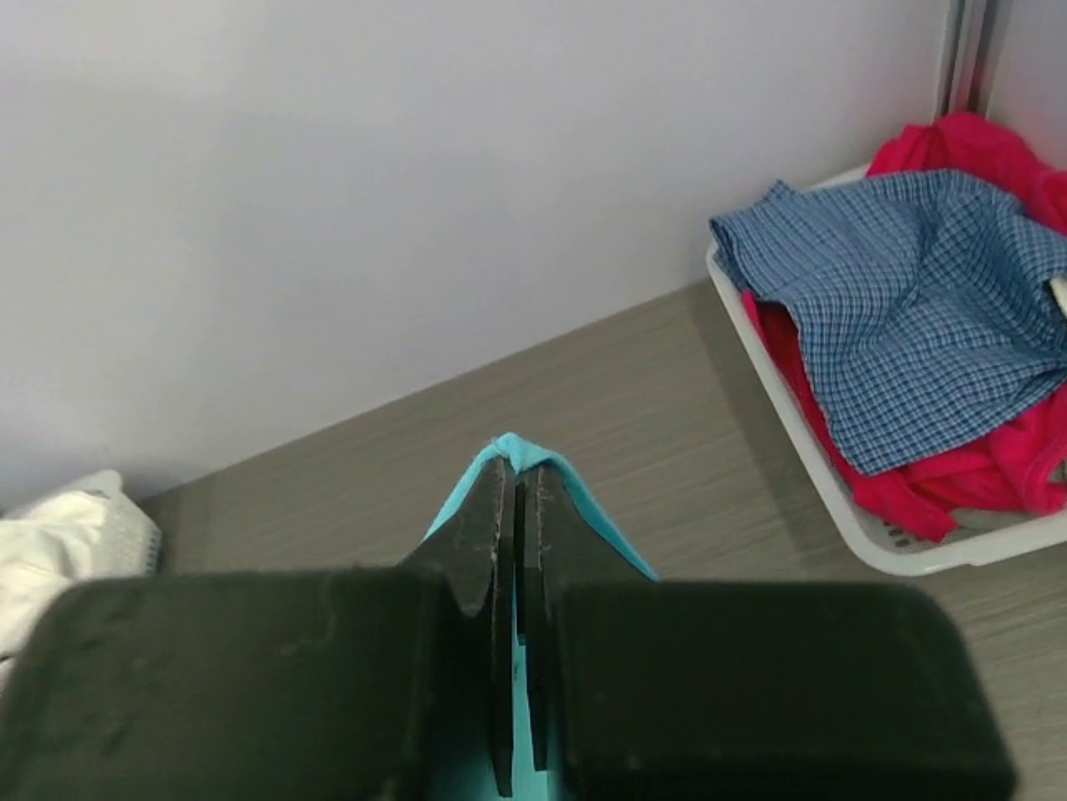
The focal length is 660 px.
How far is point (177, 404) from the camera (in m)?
0.743
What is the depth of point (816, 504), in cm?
55.4
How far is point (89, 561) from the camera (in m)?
0.722
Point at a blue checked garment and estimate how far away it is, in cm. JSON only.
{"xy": [909, 276], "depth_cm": 49.8}
